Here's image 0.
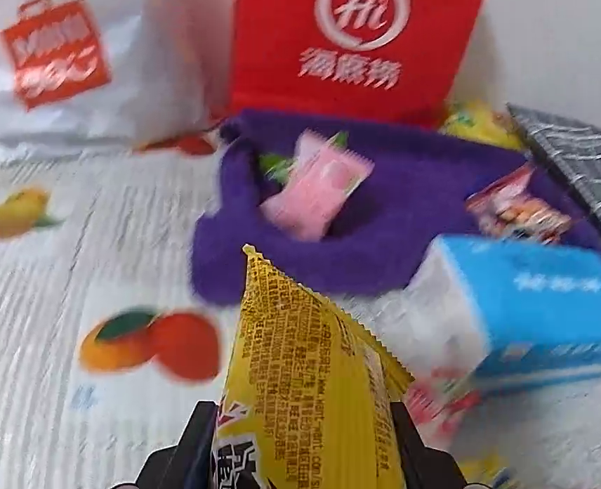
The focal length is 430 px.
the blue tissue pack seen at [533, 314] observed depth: 21.3 cm
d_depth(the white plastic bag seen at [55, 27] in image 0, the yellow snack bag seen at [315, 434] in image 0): 19.9 cm
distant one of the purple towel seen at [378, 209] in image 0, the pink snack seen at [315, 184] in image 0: the purple towel
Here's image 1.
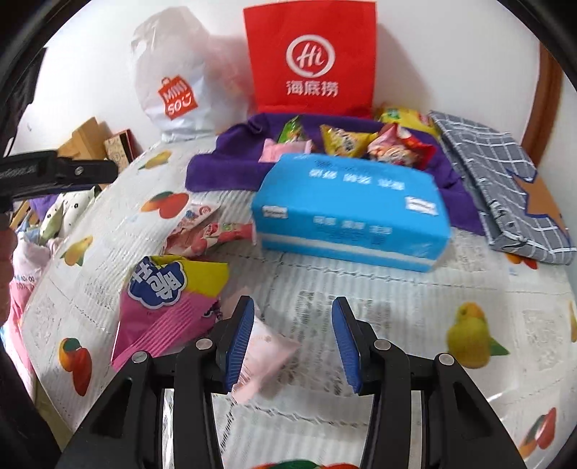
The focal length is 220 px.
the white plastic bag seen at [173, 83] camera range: 30.8 cm
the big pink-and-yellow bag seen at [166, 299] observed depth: 10.9 cm
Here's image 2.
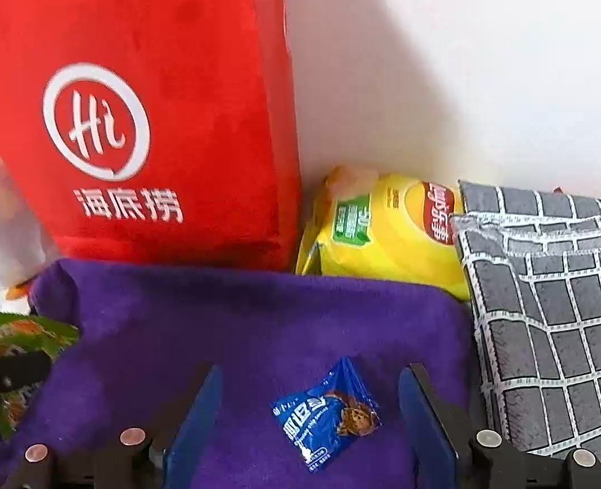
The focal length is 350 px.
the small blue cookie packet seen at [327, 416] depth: 18.8 cm
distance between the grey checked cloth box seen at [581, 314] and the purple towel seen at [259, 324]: 25.6 cm
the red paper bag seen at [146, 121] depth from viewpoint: 17.1 cm
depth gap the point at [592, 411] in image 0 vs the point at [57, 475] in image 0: 7.4 cm
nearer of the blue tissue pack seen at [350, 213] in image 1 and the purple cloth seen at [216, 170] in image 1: the blue tissue pack
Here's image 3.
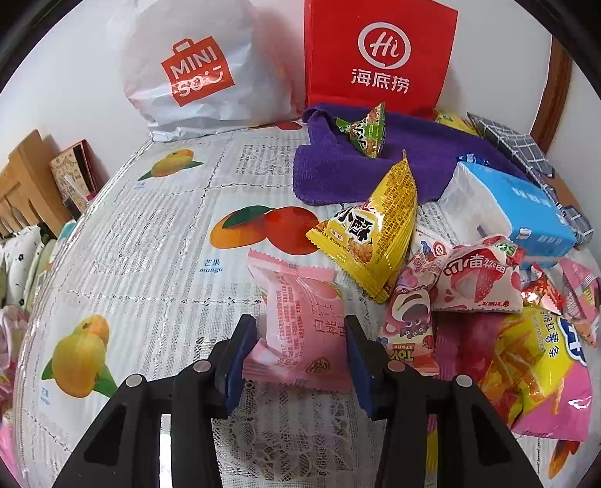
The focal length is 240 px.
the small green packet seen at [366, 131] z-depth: 23.3 cm
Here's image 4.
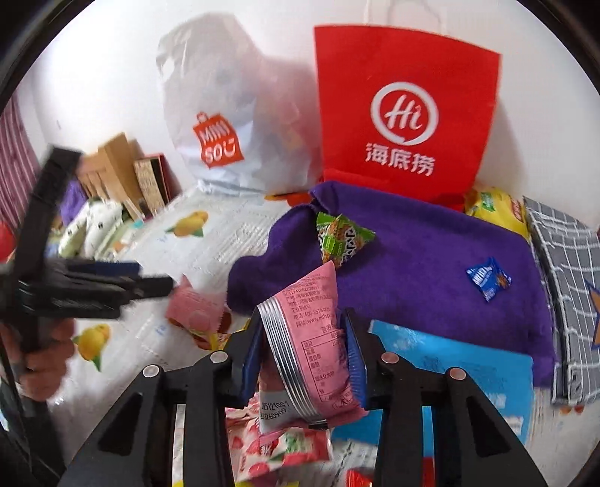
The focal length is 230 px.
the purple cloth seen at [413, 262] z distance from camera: 25.7 cm
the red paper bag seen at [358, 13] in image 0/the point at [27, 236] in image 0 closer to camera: the point at [27, 236] in image 0
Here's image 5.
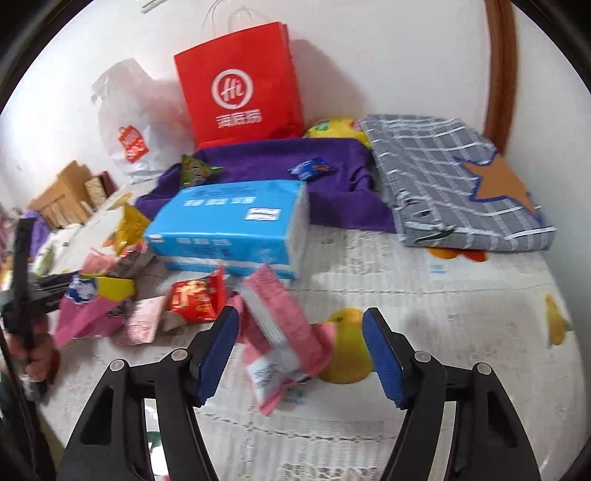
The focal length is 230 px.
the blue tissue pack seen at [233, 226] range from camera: 17.7 cm
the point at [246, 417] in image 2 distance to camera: 20.1 cm
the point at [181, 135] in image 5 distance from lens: 42.2 cm
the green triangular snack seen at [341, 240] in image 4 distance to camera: 23.1 cm
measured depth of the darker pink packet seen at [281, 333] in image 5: 10.8 cm
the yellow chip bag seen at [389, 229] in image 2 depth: 25.7 cm
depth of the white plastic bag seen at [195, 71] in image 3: 23.9 cm
